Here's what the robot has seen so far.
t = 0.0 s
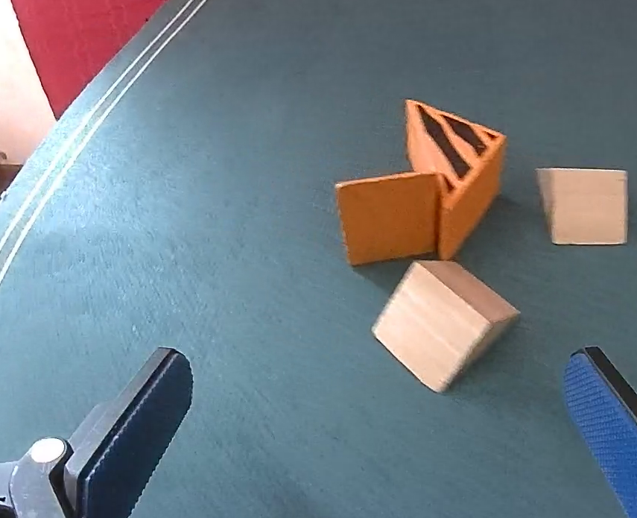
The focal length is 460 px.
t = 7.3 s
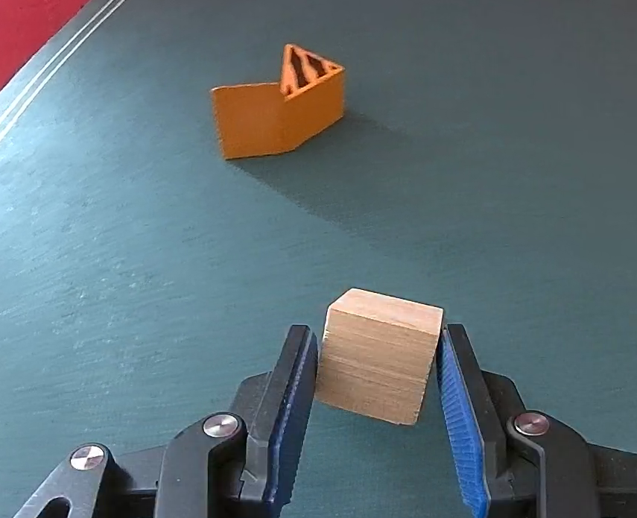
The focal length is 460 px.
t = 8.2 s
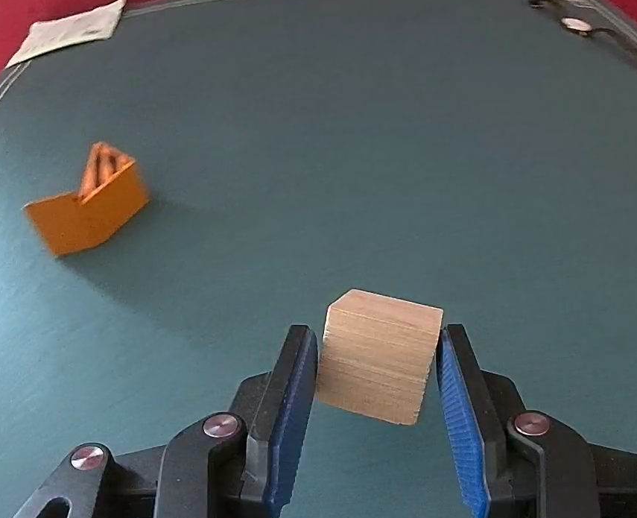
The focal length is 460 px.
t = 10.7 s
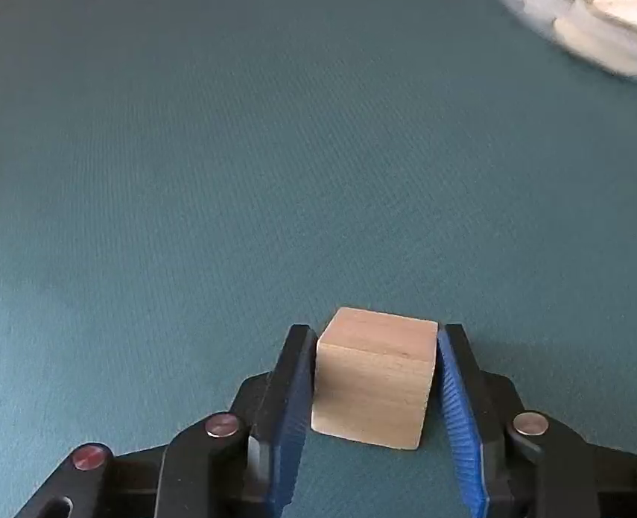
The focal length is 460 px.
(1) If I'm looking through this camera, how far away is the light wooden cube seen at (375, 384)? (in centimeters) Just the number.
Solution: 11
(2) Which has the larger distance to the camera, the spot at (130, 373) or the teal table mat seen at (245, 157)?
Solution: teal table mat seen at (245, 157)
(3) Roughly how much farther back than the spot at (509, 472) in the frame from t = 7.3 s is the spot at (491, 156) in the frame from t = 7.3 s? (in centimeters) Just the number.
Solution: 14
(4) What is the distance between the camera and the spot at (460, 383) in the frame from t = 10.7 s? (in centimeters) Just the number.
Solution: 9
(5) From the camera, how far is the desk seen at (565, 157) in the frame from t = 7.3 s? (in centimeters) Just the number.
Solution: 21
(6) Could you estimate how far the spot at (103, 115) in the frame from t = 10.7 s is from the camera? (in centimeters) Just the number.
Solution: 21
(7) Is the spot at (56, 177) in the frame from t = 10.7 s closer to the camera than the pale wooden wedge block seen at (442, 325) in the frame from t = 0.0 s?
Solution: no
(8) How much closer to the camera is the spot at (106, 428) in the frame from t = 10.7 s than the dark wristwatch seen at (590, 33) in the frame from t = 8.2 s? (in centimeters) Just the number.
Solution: 24
